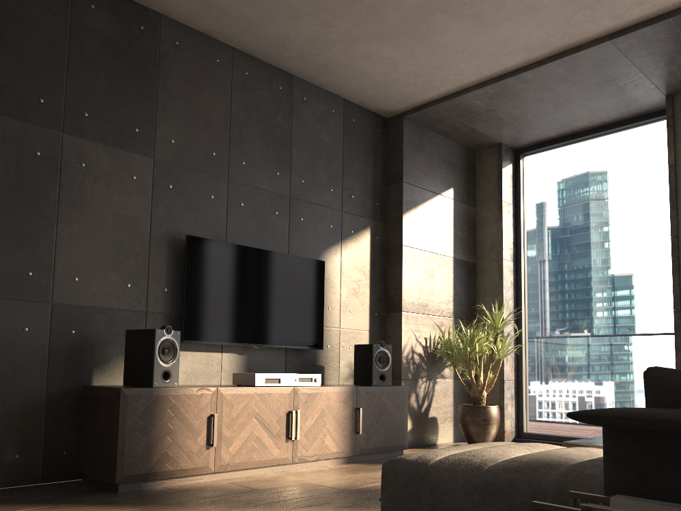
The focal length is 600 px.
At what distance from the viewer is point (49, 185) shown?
3.55m

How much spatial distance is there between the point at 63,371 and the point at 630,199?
488 cm

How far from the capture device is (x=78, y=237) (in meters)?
3.63

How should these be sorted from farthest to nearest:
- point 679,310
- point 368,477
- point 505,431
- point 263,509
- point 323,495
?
1. point 505,431
2. point 679,310
3. point 368,477
4. point 323,495
5. point 263,509

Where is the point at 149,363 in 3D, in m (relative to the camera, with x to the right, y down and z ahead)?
(-1.07, 0.61, 3.32)

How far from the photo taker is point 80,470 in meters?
3.37

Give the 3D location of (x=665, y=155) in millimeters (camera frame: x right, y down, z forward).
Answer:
(2850, -866, 5406)

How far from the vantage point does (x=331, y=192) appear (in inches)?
205

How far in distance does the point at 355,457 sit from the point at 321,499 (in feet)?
4.40

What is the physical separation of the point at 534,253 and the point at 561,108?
1.43m

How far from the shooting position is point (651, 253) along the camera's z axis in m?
5.34

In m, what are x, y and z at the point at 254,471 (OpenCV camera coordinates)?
(-0.54, 1.36, 3.68)

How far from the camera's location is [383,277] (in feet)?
18.2

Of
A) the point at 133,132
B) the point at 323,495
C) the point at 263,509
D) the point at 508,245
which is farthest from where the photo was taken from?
the point at 508,245

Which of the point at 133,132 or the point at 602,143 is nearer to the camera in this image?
the point at 133,132

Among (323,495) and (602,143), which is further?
(602,143)

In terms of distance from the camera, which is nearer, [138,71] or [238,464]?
[238,464]

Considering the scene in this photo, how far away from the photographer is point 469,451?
217cm

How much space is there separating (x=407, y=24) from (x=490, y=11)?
564 millimetres

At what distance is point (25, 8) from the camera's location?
3.61 metres

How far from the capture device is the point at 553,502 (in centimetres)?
173

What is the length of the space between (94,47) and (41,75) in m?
0.41

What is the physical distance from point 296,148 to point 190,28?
3.81ft
